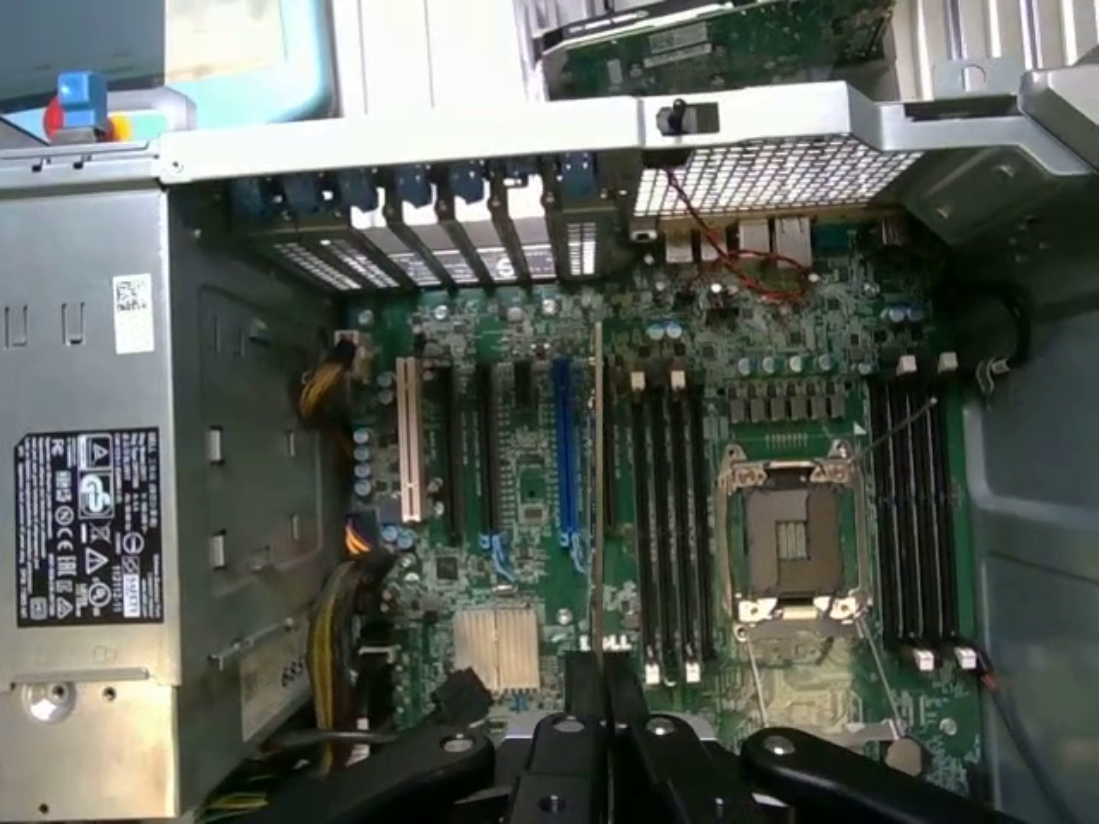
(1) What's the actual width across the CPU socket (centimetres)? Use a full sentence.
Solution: From the image, the width of the CPU socket is estimated at 7.2 centimeters.
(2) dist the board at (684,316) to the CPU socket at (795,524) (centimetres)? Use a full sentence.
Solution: Measured in 3D, the distance from the board at (684,316) to the CPU socket at (795,524) is 12.4 centimeters.
